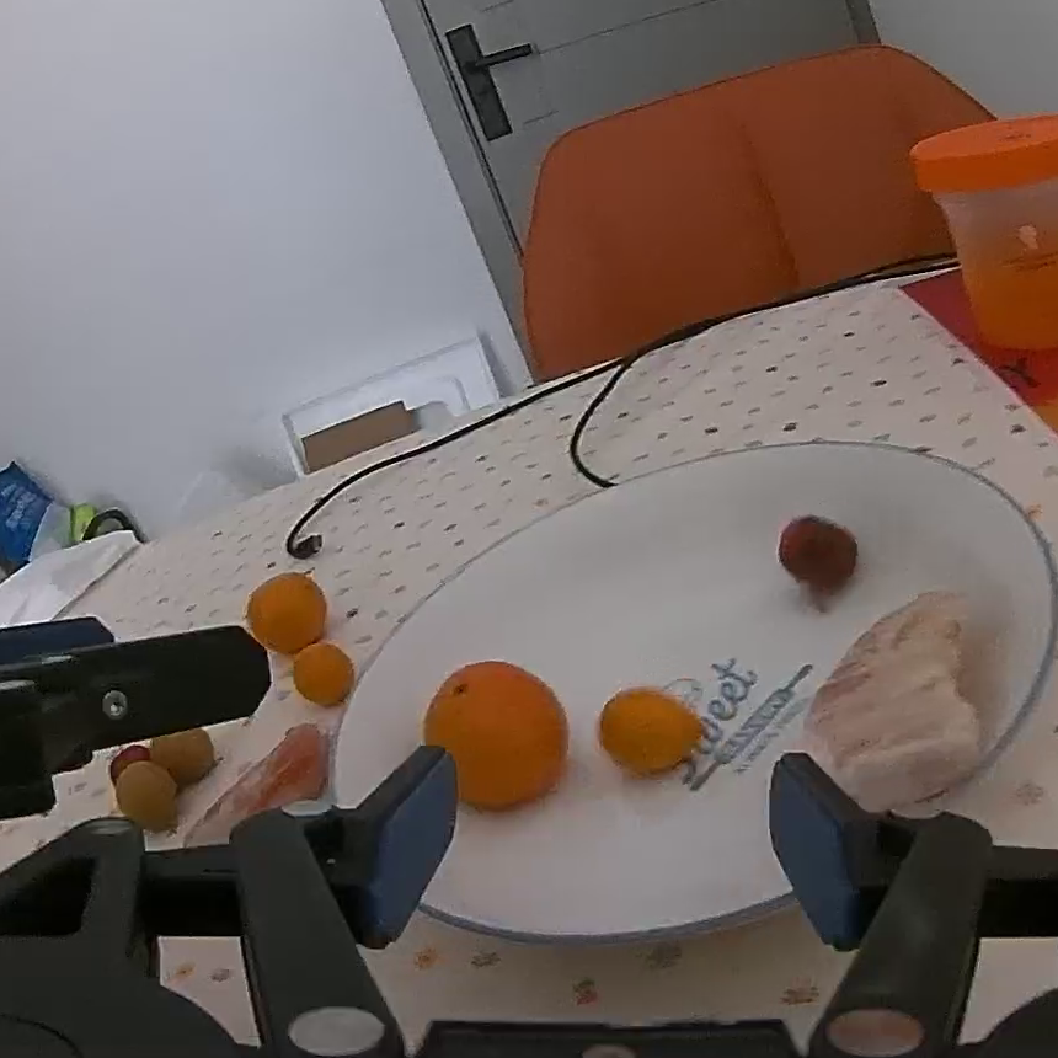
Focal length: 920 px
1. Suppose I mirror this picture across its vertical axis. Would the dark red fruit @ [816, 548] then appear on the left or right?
left
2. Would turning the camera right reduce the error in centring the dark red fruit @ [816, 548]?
yes
